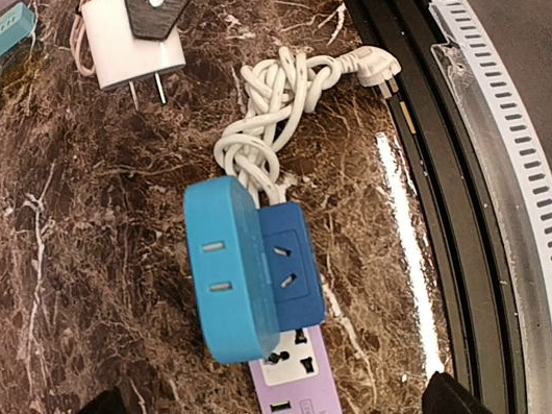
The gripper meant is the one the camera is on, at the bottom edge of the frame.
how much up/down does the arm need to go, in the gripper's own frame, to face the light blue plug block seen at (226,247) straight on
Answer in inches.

1.4 up

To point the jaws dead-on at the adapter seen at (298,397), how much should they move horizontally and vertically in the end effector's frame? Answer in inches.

1.0 to the right, 3.7 down

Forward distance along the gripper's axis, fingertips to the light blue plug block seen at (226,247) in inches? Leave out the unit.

1.4

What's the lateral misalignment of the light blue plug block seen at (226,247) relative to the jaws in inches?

0.4 to the left

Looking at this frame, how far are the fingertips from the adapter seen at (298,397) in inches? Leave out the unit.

4.9

